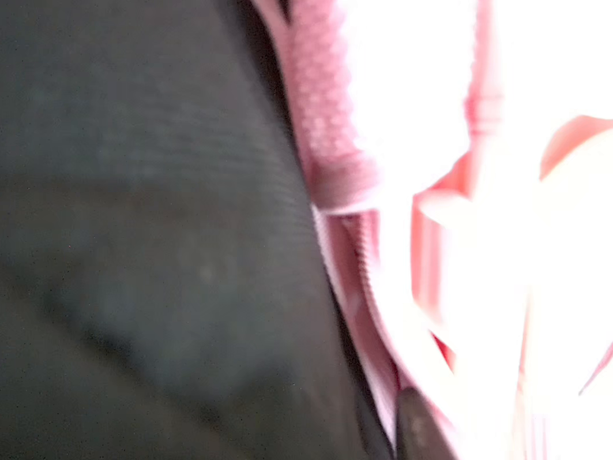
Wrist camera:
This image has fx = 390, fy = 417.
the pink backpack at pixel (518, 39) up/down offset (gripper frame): 3.1 inches up
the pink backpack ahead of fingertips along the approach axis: 0.6 inches
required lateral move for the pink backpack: right
